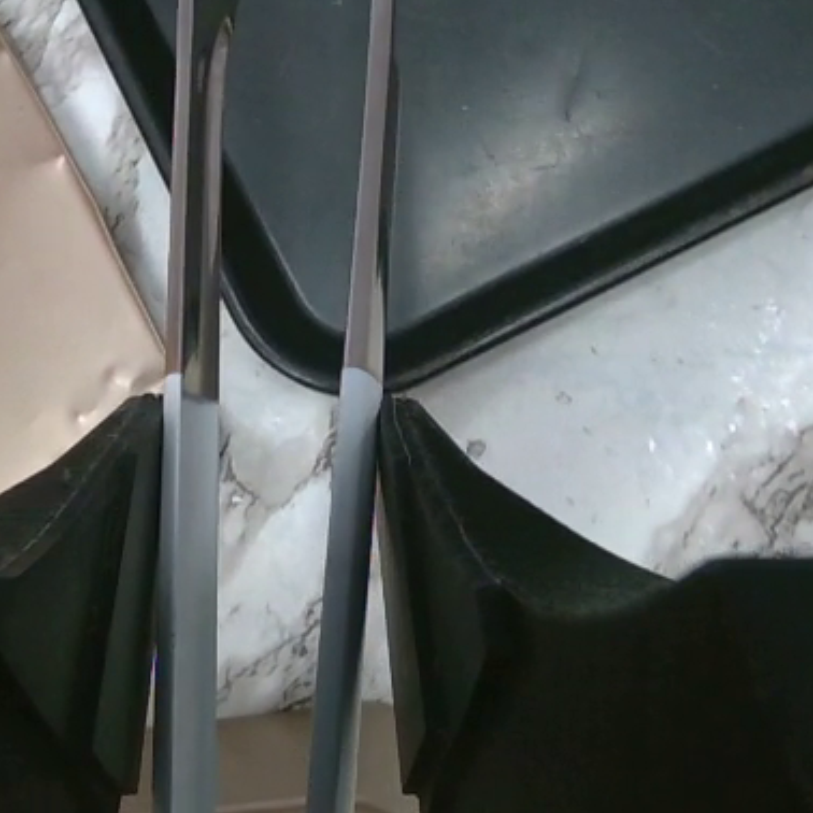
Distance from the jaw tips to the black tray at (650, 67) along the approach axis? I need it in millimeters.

124

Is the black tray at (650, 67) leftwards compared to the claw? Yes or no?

No.

